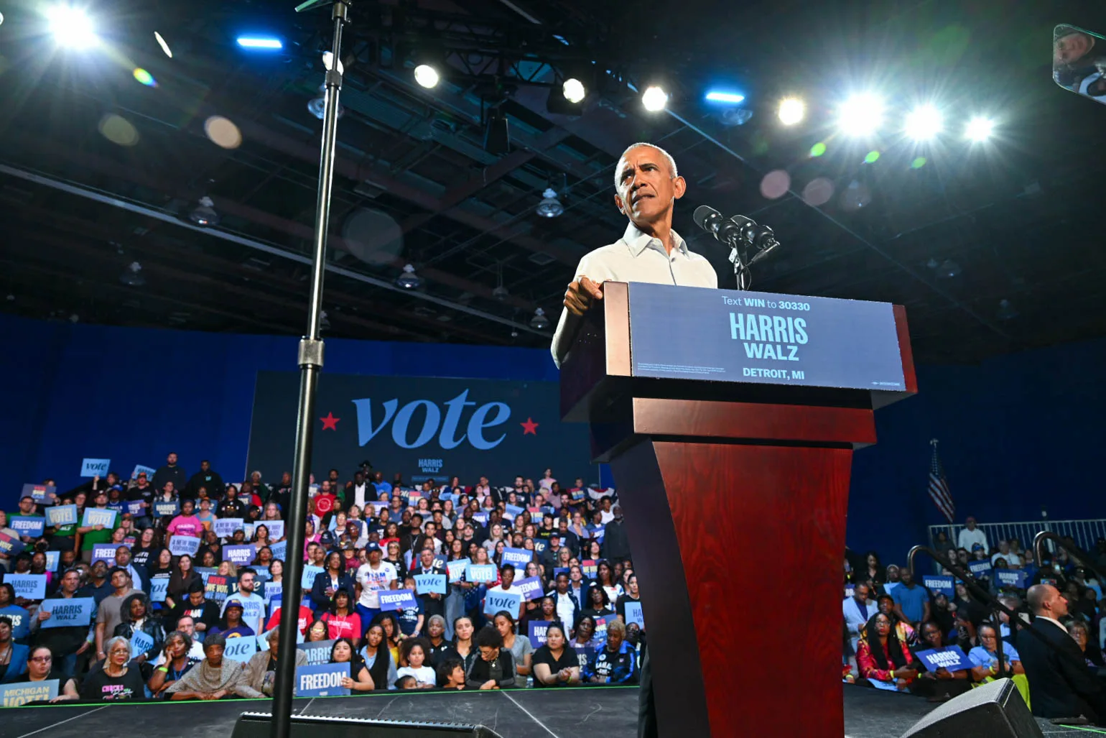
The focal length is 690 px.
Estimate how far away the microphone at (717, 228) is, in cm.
196.5
